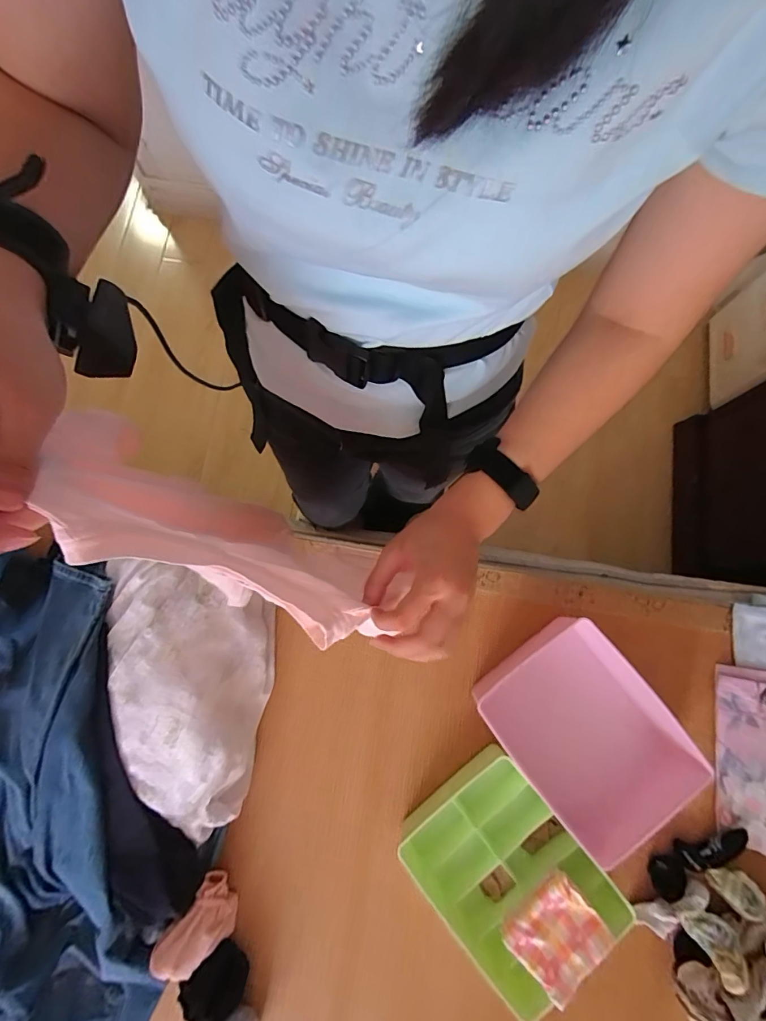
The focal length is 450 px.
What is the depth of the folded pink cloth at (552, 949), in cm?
67.3
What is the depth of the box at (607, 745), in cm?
74.2
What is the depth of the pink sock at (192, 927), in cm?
70.8
